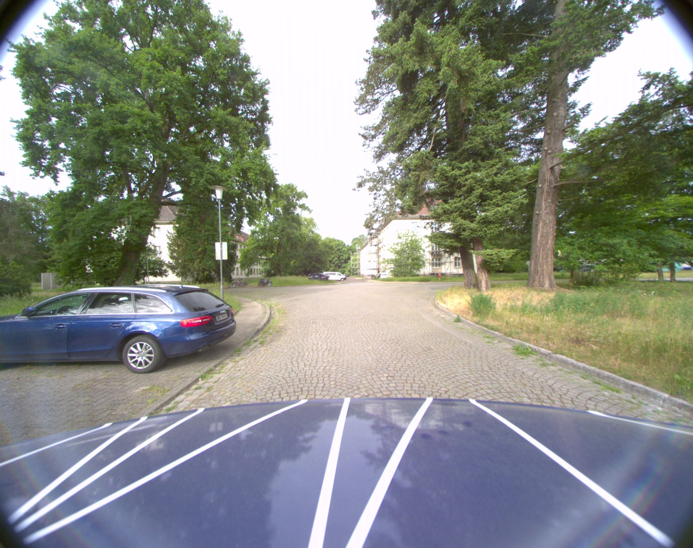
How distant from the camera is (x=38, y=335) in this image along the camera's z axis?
3.95 metres

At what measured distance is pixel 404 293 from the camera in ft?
61.7

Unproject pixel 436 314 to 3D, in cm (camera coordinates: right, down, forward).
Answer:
(356, 152, 980)

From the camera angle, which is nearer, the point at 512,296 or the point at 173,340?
the point at 173,340

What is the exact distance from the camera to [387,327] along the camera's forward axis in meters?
7.58

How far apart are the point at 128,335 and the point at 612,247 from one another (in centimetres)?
1516

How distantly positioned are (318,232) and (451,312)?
70.7 m

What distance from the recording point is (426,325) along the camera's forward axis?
7.77 meters

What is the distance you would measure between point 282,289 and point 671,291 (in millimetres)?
27225

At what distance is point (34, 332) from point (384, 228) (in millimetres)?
54810

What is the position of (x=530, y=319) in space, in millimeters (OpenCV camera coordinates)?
(4757, 1107, 6339)

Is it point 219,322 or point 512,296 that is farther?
point 512,296

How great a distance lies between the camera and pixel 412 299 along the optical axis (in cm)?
1490

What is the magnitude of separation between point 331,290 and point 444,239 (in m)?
12.9

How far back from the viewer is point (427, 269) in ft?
155

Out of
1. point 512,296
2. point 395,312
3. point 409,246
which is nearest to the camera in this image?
point 395,312

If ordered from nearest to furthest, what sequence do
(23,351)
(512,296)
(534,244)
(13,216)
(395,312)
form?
(23,351)
(395,312)
(512,296)
(534,244)
(13,216)

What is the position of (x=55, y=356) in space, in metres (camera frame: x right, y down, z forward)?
(-4.73, 1.29, 3.93)

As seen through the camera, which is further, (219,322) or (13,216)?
(13,216)

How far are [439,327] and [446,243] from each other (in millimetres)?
6816

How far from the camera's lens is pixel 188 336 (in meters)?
4.11

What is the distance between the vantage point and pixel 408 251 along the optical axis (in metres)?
46.8

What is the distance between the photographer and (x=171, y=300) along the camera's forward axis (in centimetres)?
439
